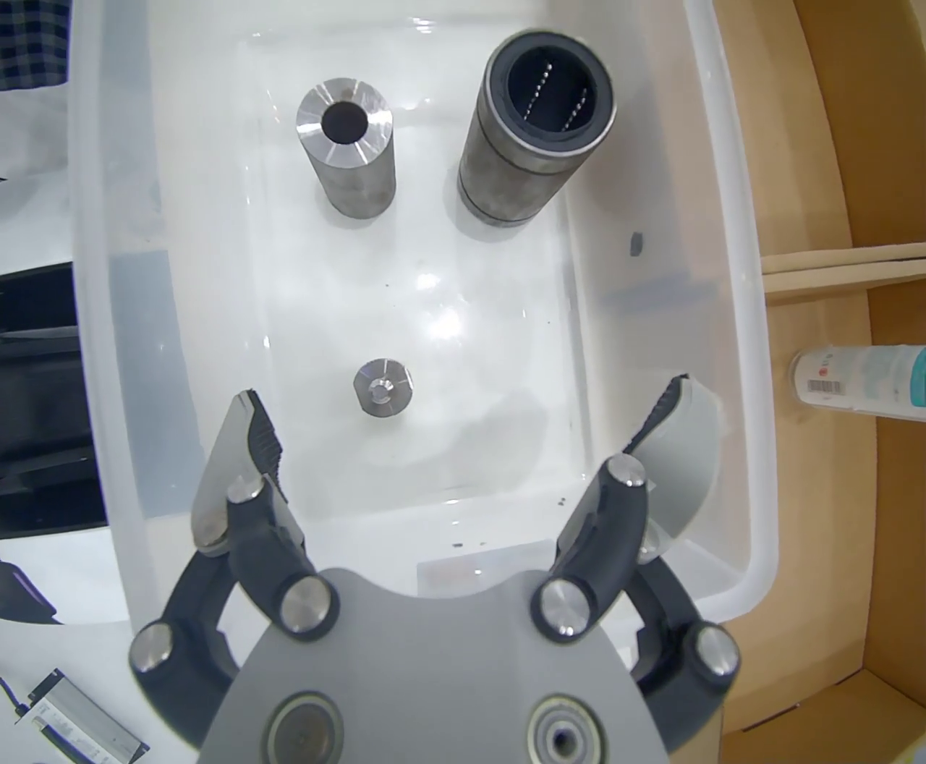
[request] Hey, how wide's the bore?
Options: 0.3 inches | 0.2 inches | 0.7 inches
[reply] 0.7 inches
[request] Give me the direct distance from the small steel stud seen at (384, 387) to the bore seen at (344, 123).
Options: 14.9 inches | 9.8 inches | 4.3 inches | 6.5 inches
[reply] 4.3 inches
